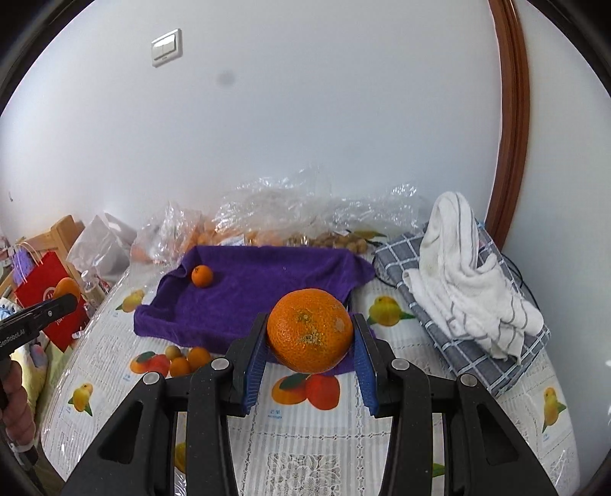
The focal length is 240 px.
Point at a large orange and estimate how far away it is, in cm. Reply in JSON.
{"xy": [310, 331], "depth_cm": 9.6}
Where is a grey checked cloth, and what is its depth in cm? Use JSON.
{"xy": [397, 255], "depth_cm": 39.2}
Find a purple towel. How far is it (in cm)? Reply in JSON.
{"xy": [253, 277], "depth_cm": 42.3}
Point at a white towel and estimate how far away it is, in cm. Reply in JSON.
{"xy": [472, 302], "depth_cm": 25.5}
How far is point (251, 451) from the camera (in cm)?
19.1
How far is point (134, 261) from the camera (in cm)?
49.5
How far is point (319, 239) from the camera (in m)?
0.46
